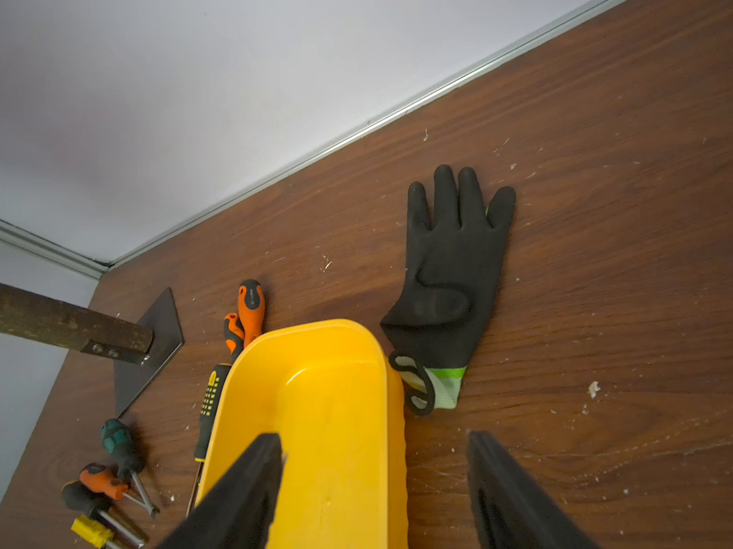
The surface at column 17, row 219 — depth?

That's 61.7 cm.

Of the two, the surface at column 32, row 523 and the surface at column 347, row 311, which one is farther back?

I think the surface at column 32, row 523.

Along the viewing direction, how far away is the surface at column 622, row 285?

It's about 22.9 cm away.

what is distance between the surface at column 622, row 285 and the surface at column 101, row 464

roughly 66.1 cm

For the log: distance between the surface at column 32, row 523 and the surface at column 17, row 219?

Around 52.8 cm.

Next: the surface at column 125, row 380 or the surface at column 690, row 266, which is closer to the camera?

It looks like the surface at column 690, row 266 is nearer.

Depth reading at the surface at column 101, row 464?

43.8 cm or so.

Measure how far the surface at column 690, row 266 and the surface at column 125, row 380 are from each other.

I'd say 70.1 cm.

